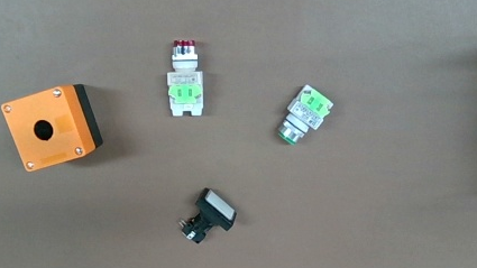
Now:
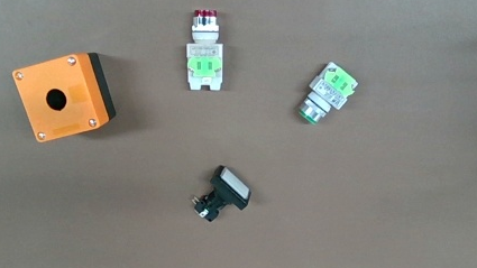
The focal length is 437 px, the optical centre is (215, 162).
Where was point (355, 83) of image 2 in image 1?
[330, 104]
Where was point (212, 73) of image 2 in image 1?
[193, 99]
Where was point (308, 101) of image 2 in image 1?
[286, 123]
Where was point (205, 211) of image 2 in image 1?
[193, 233]
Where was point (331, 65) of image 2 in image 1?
[306, 88]
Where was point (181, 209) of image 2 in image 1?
[169, 232]
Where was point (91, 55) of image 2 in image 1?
[77, 87]
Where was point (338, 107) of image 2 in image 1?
[315, 127]
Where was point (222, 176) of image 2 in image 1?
[207, 198]
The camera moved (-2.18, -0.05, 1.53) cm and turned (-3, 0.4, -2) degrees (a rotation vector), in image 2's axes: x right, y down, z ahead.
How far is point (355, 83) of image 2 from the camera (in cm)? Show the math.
Match in image 1: (330, 104)
Lens distortion: small
With the camera's turn undone = (330, 104) rotated by (3, -0.4, 2) degrees = (330, 85)
Parallax in x = 330 − 355 = -25 px
Pixels from centre = 330 − 215 = 115 px
Depth = (focal length × move right − pixels from centre × move ahead) ÷ parallax = (437 × (-2.18) − 115 × 1.53) ÷ (-25) = (-952.66 − 175.95) ÷ (-25) = -1128.61 ÷ (-25) = 45.1 cm
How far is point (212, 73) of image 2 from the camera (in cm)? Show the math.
Match in image 1: (193, 99)
Lens distortion: small
With the camera's turn undone = (193, 99) rotated by (3, -0.4, 2) degrees = (192, 75)
Parallax in x = 192 − 212 = -20 px
Pixels from centre = 192 − 215 = -23 px
Depth = (focal length × move right − pixels from centre × move ahead) ÷ parallax = (437 × (-2.18) − (-23) × 1.53) ÷ (-20) = (-952.66 − (-35.19)) ÷ (-20) = -917.47 ÷ (-20) = 45.9 cm
